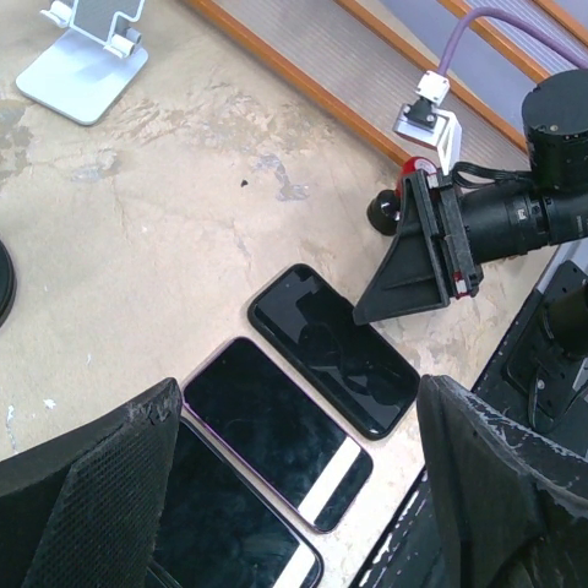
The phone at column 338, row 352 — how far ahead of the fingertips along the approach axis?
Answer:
17.8 cm
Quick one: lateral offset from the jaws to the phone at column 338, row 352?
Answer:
0.9 cm to the right
